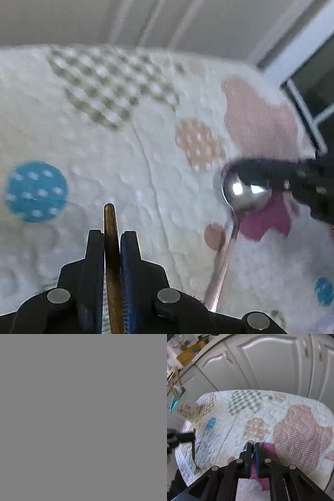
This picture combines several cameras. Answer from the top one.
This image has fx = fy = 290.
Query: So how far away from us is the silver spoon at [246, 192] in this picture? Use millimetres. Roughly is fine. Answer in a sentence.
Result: In this image, the depth of the silver spoon at [246, 192] is roughly 223 mm.
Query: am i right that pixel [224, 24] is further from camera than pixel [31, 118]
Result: yes
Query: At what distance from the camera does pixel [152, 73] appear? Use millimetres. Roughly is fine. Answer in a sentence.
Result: Pixel [152, 73] is at a depth of 258 mm.
